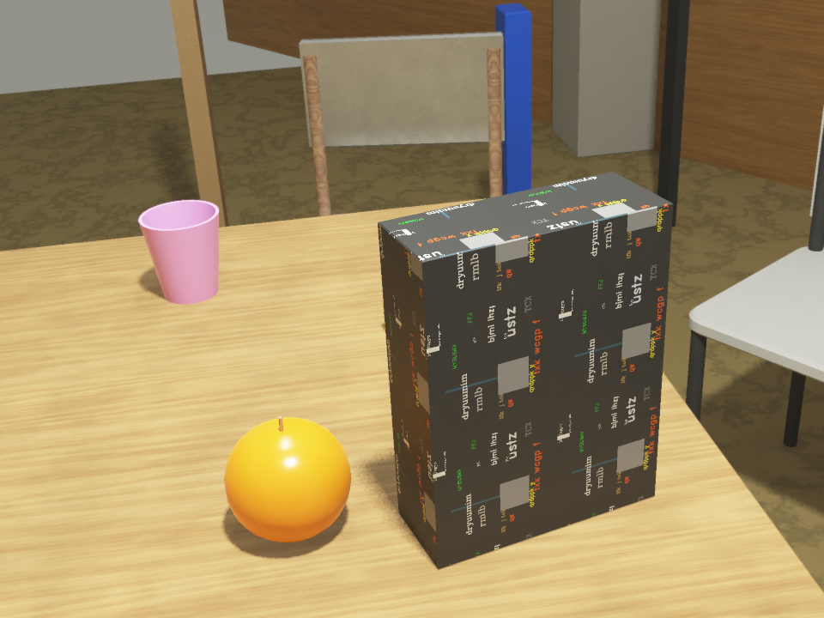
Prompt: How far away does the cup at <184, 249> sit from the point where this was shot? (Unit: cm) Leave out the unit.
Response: 99.6

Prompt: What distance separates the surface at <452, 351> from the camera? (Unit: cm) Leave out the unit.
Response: 61.0

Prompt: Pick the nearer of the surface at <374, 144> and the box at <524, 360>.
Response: box at <524, 360>

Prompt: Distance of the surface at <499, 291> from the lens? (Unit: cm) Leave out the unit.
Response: 60.6

